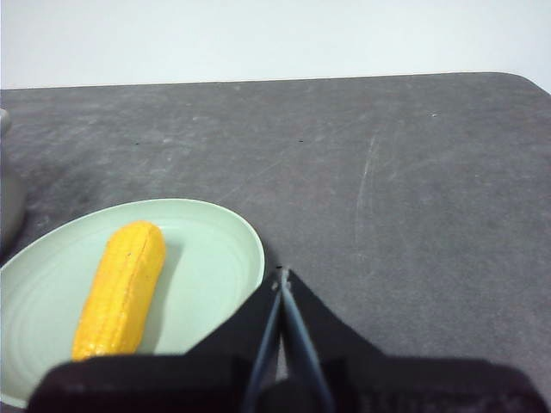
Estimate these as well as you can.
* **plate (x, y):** (216,249)
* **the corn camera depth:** 9.8 in
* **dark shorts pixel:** no dark shorts in this image
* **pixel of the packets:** not found
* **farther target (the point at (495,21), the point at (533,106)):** the point at (495,21)
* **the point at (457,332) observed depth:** 9.9 in
